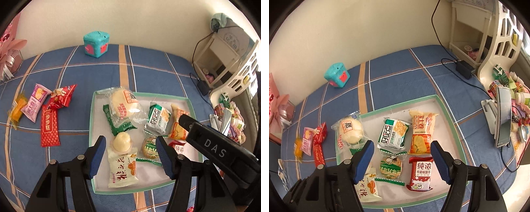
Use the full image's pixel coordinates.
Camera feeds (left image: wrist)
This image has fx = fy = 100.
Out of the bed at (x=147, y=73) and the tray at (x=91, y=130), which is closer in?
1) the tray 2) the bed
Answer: 1
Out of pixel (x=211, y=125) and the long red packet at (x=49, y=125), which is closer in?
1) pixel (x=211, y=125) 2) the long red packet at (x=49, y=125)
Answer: 2
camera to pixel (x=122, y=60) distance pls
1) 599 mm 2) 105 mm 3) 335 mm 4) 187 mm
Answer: 3
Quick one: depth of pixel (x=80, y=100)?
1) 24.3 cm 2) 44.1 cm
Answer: 1
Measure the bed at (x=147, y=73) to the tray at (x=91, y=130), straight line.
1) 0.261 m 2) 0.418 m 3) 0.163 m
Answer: 1
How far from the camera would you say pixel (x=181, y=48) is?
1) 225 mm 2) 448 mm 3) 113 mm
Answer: 2
